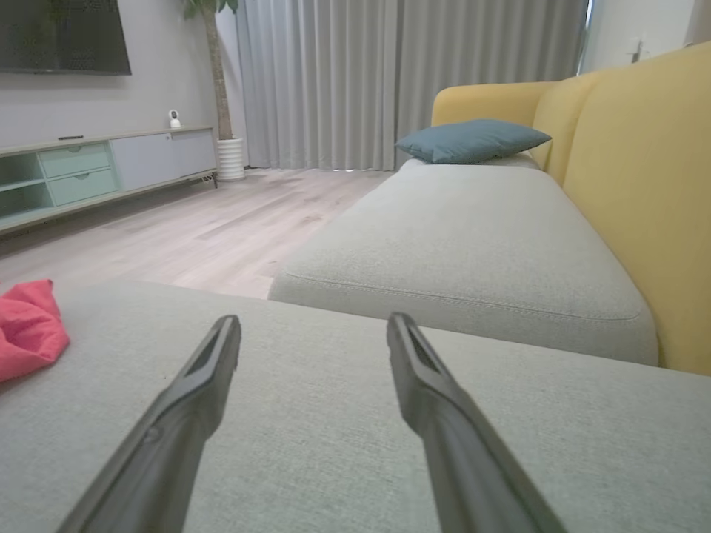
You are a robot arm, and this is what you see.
Question: Is the spot at x=15, y=460 in excess of 3 inches from the lens? Return JSON.
Answer: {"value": true}

Question: How far does the spot at x=655, y=301 lie from the point of view of this shot, in inches? Return JSON.
Answer: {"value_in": 21.5}

Question: I need to know: is the spot at x=165, y=479 nearer the camera than the spot at x=87, y=471 is? Return JSON.
Answer: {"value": true}

Question: Tell me: the spot at x=153, y=82 or the spot at x=627, y=434, which is nearer the camera? Return JSON.
Answer: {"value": "spot at x=627, y=434"}

